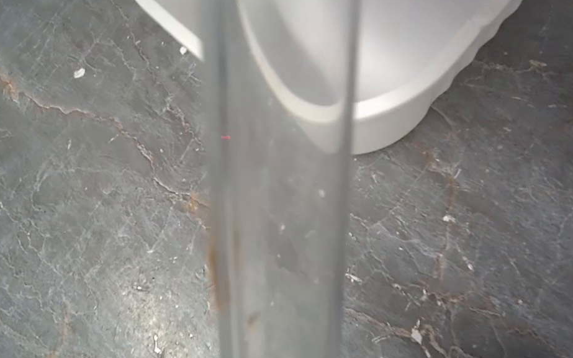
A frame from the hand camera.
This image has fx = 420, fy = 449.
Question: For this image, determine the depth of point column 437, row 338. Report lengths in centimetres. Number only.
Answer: 17.3

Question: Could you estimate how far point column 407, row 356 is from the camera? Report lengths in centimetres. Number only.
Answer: 17.3

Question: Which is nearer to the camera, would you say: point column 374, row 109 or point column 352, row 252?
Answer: point column 374, row 109

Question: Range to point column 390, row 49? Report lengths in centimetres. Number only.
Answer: 21.7

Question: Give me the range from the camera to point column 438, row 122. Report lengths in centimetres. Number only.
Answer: 20.0

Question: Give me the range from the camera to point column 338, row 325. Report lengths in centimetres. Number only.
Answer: 18.1

